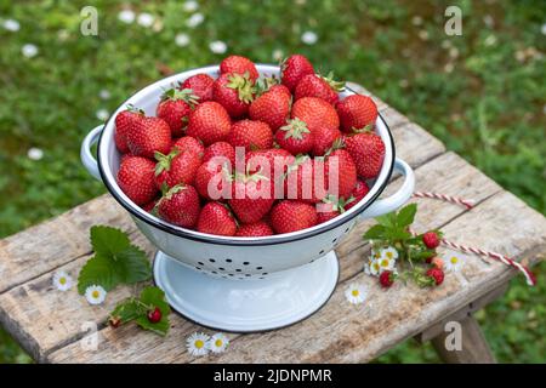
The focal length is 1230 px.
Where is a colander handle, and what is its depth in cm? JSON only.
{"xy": [397, 195], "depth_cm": 96.4}
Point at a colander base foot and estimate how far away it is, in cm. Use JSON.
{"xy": [246, 295], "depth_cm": 101.3}
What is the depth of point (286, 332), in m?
1.011
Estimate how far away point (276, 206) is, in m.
0.932
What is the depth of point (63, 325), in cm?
101.0
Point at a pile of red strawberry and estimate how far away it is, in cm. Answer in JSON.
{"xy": [263, 137], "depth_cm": 95.9}
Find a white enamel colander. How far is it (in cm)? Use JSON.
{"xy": [234, 261], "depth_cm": 93.1}
